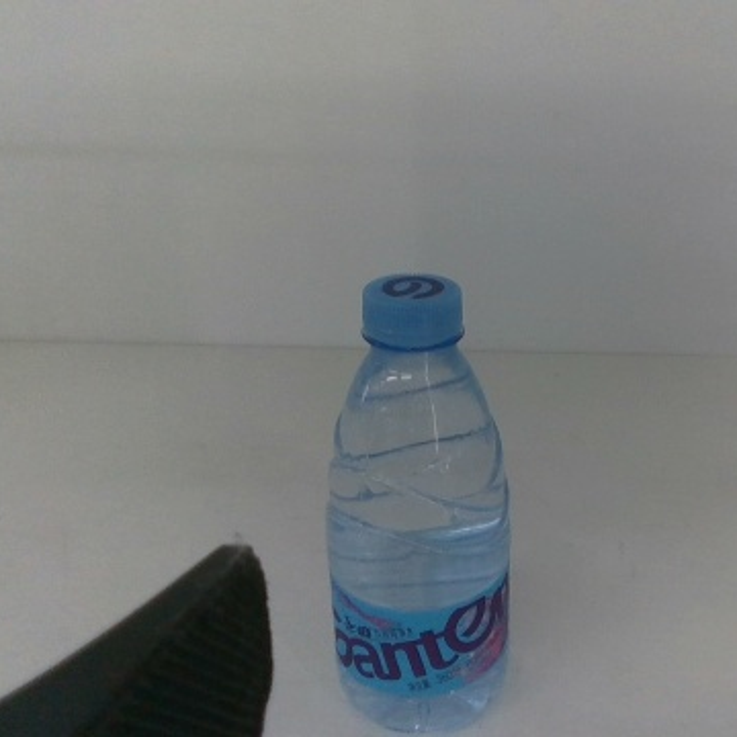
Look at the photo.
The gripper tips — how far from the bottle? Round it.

Measured from the fingertips, the bottle is 20 centimeters away.

